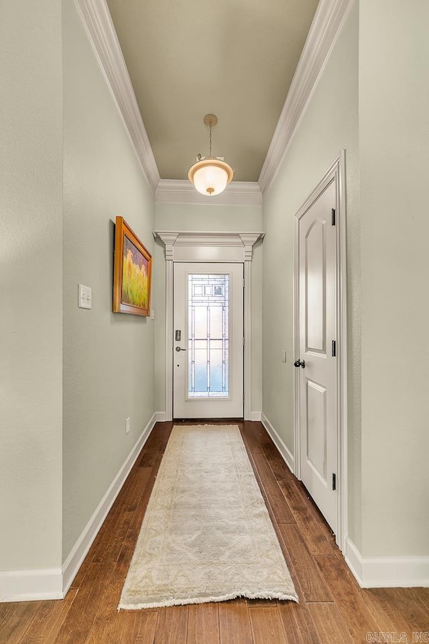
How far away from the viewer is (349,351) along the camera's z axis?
158cm

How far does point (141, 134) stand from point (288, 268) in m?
1.72

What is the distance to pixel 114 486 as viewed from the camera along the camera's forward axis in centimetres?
215

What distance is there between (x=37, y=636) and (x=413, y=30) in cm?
290

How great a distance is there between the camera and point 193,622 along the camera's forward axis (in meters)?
1.25

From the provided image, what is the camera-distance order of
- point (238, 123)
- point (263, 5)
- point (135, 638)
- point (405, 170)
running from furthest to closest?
point (238, 123), point (263, 5), point (405, 170), point (135, 638)

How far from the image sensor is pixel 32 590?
1364mm

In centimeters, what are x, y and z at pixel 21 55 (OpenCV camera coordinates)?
(-81, -112, 136)

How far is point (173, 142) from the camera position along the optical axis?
3.04 m

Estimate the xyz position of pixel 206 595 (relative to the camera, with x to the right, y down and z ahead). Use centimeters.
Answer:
(-4, 115, 136)

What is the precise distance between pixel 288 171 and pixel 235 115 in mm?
625

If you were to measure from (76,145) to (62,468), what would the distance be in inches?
58.2

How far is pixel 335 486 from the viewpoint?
174cm

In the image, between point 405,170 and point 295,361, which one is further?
point 295,361

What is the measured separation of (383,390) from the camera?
1.44 meters

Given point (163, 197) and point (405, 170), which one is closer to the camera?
point (405, 170)

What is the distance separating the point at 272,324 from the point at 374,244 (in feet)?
6.40

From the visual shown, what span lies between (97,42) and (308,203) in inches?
60.1

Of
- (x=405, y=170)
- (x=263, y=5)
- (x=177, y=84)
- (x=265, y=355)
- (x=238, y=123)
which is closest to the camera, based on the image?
(x=405, y=170)

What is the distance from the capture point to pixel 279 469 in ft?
8.44

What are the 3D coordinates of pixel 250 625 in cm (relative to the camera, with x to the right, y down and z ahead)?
(14, 117, 124)

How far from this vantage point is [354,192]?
1520 mm

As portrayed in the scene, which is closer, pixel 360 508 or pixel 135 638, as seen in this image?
pixel 135 638
